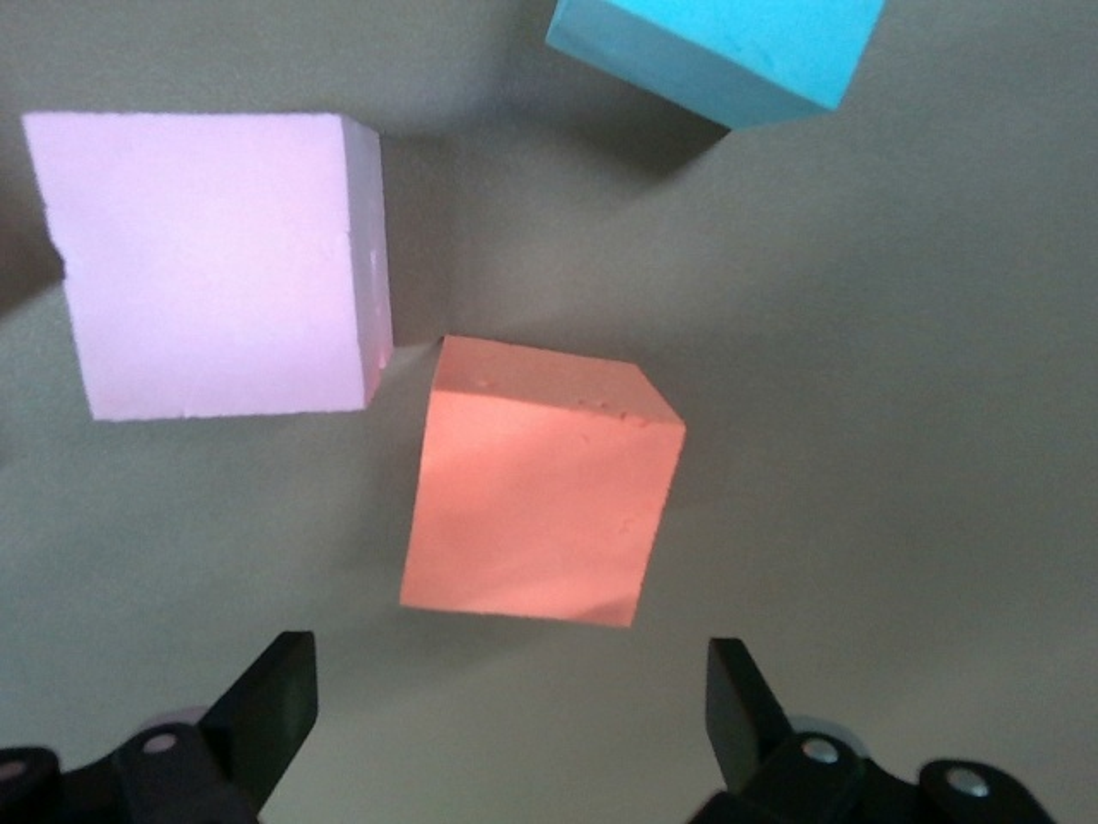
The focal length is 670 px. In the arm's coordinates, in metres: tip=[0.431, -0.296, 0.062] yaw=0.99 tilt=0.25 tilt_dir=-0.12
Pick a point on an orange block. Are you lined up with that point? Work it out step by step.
Orange block: pixel (551, 447)
Where the gripper would land: (501, 537)
Gap right in the image ≈ 0.012 m
Gap up in the image ≈ 0.053 m
Image right, in the arm's axes = (cos(yaw), sin(yaw)) = (cos(0.99), sin(0.99)) = (0.549, 0.836)
Image up, in the arm's axes = (-sin(yaw), cos(yaw)) = (-0.836, 0.549)
Move = gap right · image right + gap up · image up = 0.012 · (0.549, 0.836) + 0.053 · (-0.836, 0.549) = (-0.038, 0.039) m
Target = tip + move = (0.431, -0.296) + (-0.038, 0.039) = (0.393, -0.257) m
Distance to move = √((-0.038)² + 0.039²) = 0.054 m
Lined up (within 0.02 m)? 0.054 ≥ 0.02, so no
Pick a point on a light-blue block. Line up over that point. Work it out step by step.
Light-blue block: pixel (745, 64)
Where the gripper would land: (501, 537)
Gap right in the image ≈ 0.055 m
Gap up in the image ≈ 0.137 m
Image right, in the arm's axes = (cos(yaw), sin(yaw)) = (cos(0.99), sin(0.99)) = (0.549, 0.836)
Image up, in the arm's axes = (-sin(yaw), cos(yaw)) = (-0.836, 0.549)
Move = gap right · image right + gap up · image up = 0.055 · (0.549, 0.836) + 0.137 · (-0.836, 0.549) = (-0.084, 0.121) m
Target = tip + move = (0.431, -0.296) + (-0.084, 0.121) = (0.347, -0.175) m
Distance to move = √((-0.084)² + 0.121²) = 0.147 m
Lined up before moving (within 0.02 m)? 0.147 ≥ 0.02, so no
